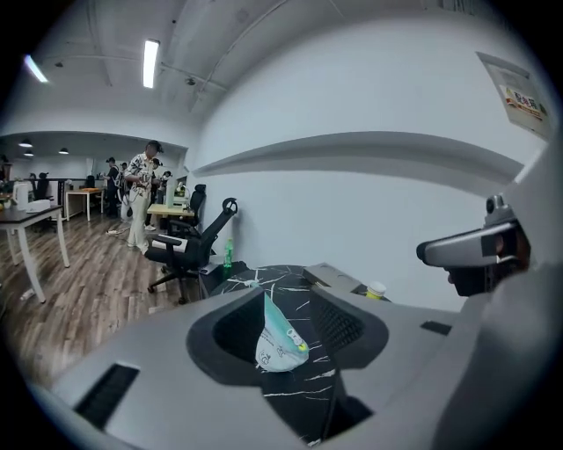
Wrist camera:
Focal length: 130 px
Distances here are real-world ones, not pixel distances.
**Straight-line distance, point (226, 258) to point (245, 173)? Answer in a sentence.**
Measured in 3D, the distance from point (226, 258) to point (245, 173) is 36.9 in.

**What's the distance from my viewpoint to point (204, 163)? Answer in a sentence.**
Point (204, 163) sits 79.4 in from the camera.

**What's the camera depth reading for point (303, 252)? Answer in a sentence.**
From the lens, point (303, 252) is about 35.1 in away.

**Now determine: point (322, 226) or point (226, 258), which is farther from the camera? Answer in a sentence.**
Of point (322, 226) and point (226, 258), the one with the larger depth is point (226, 258).

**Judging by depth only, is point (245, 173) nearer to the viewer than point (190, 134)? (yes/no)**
yes

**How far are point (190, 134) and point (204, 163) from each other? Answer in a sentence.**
As the crow flies, point (190, 134) to point (204, 163) is 69.8 in.

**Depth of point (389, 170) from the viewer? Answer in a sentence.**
Measured from the camera, point (389, 170) is 21.6 in away.

